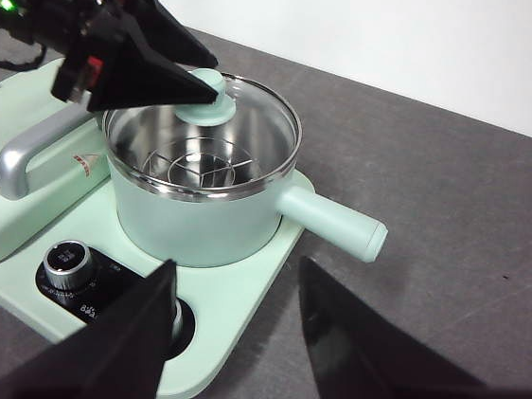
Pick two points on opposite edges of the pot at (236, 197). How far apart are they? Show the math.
Physical span ≈ 16.2 cm
Edge pixels: (241, 77), (247, 256)
Span in pixels = √((247 - 241)² + (256 - 77)²) = 179 px
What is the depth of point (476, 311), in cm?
40.2
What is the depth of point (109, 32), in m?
0.249
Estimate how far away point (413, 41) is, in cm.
63.9
